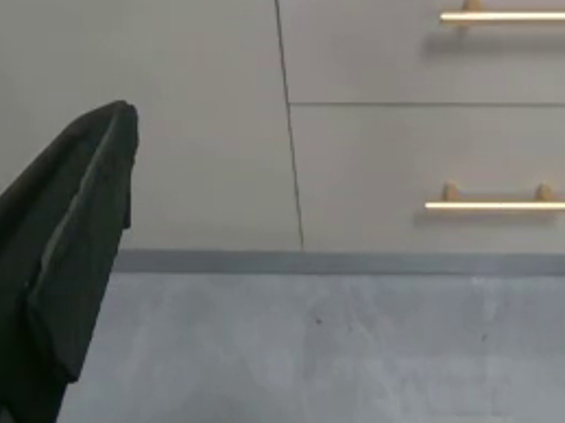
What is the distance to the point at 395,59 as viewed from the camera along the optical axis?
59.6cm

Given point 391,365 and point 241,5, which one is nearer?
point 241,5

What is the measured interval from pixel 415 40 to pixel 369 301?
1.195 ft

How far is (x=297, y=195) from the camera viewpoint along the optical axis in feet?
2.434

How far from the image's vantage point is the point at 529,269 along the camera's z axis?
33.03 inches

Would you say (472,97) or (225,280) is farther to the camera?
(225,280)

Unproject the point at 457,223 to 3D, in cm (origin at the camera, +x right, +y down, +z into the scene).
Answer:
(18.8, 1.3, 75.7)

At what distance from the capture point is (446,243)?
0.791m

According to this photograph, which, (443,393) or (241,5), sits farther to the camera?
(443,393)

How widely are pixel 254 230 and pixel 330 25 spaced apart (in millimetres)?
284

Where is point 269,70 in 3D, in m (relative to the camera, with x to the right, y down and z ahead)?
(-0.011, -0.123, 0.618)

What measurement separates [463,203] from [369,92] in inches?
6.71

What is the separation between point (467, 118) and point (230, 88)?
217 millimetres

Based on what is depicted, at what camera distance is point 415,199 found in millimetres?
729

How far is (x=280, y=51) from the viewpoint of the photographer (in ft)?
1.979

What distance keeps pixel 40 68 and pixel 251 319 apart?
0.370 metres

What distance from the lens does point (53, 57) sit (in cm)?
63.2

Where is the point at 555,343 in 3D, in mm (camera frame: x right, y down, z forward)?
(308, 149, 795)

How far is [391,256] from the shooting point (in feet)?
2.795

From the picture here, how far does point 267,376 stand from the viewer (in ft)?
2.664

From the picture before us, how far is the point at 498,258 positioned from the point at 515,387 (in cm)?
14.6
